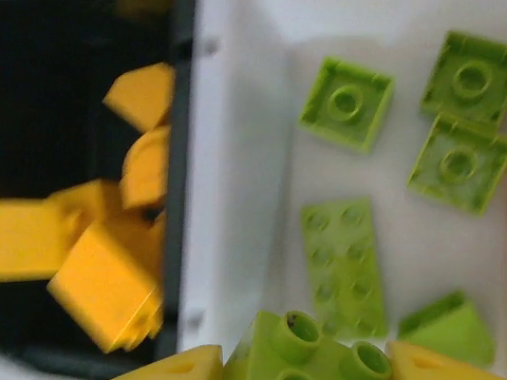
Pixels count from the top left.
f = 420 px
Q1. To push the lime green lego located at (x=350, y=96) out of the shot without it ever being centred, should the camera turn left or right?
A1. Left.

Q2. Which side edge of the frame is the lime green lego located at (x=350, y=96) farthest from: right or left?
A2. Left.

Q3. From the camera's own point of view, is the lime green brick located at (x=340, y=247) toward its right or left?
A3. Right.

